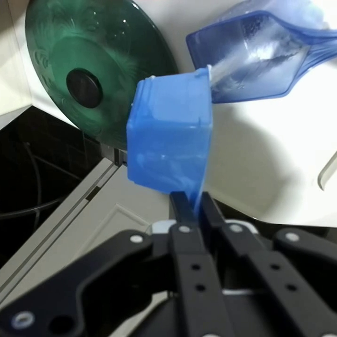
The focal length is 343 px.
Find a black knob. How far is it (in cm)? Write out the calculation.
Pixel: (84, 87)
Opposite edges: (69, 72), (100, 103)
Apparent span = sqrt((100 - 69)^2 + (103 - 72)^2) = 44 px
True span: about 5.4 cm
Distance = focal length * true span / apparent span = 343 * 5.4 / 44 = 42.1 cm
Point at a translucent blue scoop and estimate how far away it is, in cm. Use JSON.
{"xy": [170, 126], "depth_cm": 15.6}
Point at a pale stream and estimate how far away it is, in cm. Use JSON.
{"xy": [226, 66], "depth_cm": 26.6}
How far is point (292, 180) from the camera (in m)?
0.40
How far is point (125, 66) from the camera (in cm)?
38.9
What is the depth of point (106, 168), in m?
1.84
